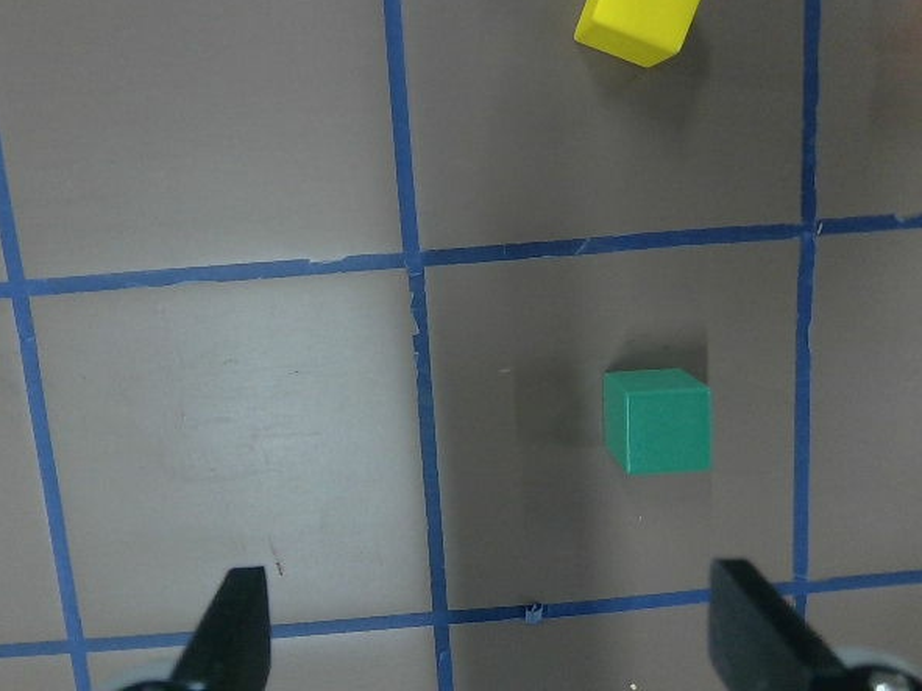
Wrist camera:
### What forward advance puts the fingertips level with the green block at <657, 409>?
roughly 9.8 in

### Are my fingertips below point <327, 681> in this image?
no

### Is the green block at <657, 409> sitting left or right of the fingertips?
right

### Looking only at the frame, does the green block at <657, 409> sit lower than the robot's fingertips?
no

